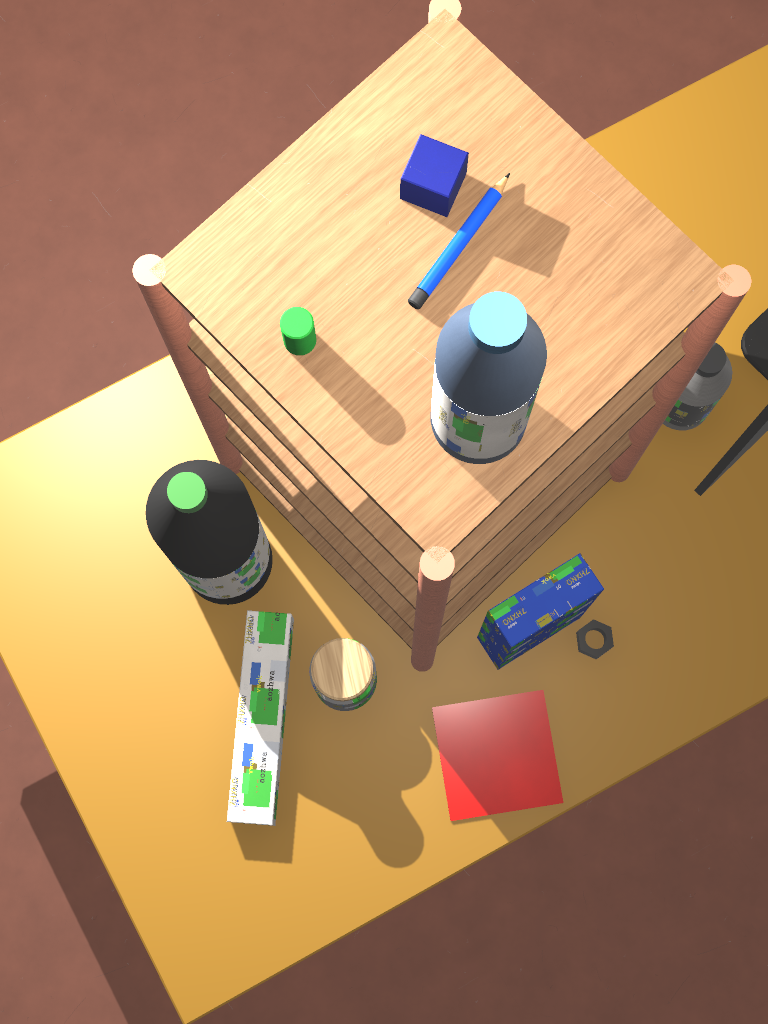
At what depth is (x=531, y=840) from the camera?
213.6 centimetres

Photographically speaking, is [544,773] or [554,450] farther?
[544,773]

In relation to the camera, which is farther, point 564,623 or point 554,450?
point 564,623

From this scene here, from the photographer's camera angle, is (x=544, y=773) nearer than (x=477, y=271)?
No

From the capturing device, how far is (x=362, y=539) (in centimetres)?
125.3

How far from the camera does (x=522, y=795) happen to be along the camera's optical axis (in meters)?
1.476

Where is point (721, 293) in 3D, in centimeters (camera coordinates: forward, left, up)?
(102.0, -22.0, 14.2)

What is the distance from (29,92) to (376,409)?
1.573 metres

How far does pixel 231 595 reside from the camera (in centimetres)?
146.9

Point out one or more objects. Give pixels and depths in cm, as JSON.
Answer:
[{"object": "pen", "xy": [457, 244], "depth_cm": 101.4}, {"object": "nut", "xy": [603, 631], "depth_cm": 149.6}]

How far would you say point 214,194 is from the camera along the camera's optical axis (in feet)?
7.655

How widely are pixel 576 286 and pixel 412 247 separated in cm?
11.0

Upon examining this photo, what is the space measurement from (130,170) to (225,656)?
108.1 cm

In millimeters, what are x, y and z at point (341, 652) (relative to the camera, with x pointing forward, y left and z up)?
(1411, 38, -127)

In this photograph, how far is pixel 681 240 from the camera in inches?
40.33

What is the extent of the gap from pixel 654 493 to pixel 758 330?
197mm

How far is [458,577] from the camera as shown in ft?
4.089

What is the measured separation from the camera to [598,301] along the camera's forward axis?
101.6 centimetres
